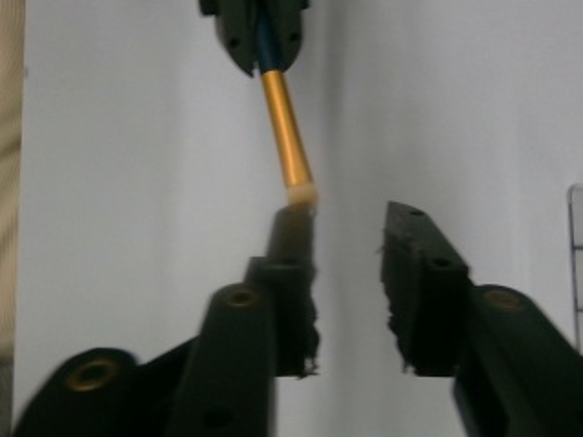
- How far does the camera sit from the point at [51, 62]?
- 22 centimetres
- Let me know the depth of the point at [226, 208].
- 23 centimetres
- How far into the scene is the point at [119, 392], counting from the camera?
- 6 centimetres
- The point at [569, 346] or the point at [381, 206]: which one is nearer the camera?
- the point at [569, 346]
- Length of the straight line joining the point at [188, 223] and the point at [119, 392]?
- 18 centimetres
- What's nearer the camera in this picture, the point at [252, 319] or the point at [188, 223]?
- the point at [252, 319]
- Estimate, in the real 3D scene, the distance from the point at [252, 319] to the point at [569, 346].
- 5 centimetres
